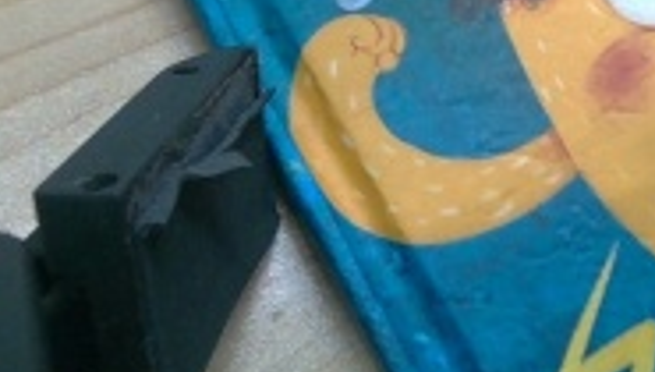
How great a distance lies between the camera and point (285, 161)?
96mm

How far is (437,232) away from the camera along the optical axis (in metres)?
0.09

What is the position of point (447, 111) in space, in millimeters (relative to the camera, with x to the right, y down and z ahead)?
(16, -10, 98)

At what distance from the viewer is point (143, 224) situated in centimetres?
6.9

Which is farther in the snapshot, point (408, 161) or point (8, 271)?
point (408, 161)

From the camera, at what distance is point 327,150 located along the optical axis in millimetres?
96

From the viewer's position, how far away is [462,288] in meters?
0.09

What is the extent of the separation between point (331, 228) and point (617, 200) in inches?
1.42

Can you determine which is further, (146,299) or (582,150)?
(582,150)

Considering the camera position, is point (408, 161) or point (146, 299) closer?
point (146, 299)

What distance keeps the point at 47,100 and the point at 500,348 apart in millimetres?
68

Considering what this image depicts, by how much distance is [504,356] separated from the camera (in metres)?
0.09

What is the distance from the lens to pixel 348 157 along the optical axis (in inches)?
3.78

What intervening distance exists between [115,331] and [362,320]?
0.03 metres

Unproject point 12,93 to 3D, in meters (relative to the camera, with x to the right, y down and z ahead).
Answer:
(-0.040, -0.012, 0.110)

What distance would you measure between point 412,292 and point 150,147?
35 mm

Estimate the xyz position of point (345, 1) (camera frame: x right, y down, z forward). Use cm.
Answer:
(0.3, -2.5, 10.4)

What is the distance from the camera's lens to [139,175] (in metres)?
0.07

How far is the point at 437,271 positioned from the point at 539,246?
0.043 feet

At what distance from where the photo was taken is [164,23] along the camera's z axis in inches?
4.51
